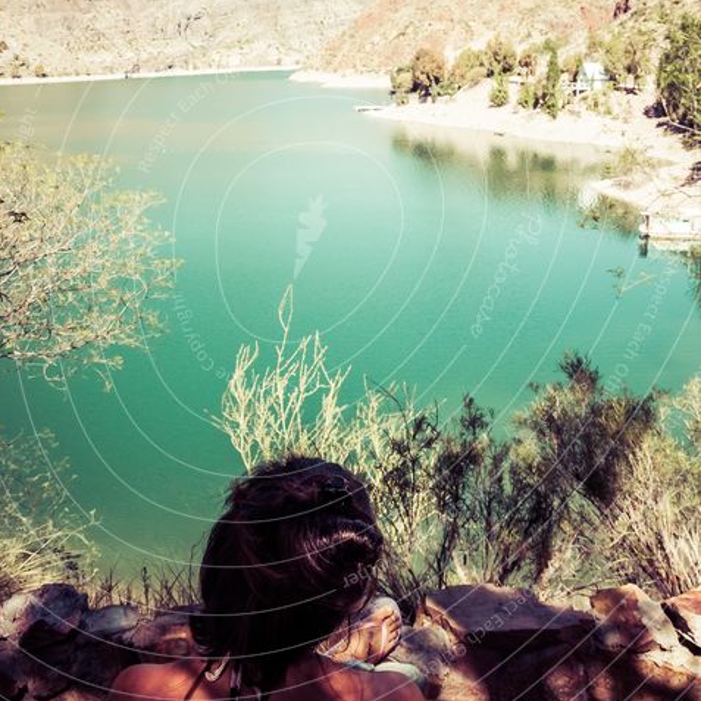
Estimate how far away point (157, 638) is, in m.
2.908
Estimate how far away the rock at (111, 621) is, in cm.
297.7
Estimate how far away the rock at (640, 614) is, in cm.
287.3
